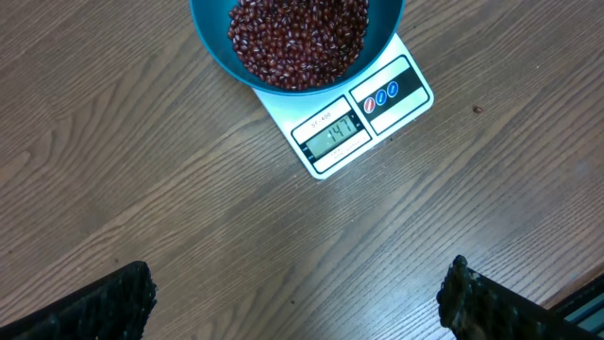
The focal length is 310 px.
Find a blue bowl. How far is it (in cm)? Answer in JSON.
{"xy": [219, 47], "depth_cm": 26.1}
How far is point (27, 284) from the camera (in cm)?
35.8
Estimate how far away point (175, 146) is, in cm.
34.6
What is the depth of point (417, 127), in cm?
33.6
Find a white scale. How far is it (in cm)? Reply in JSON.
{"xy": [334, 123], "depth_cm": 32.1}
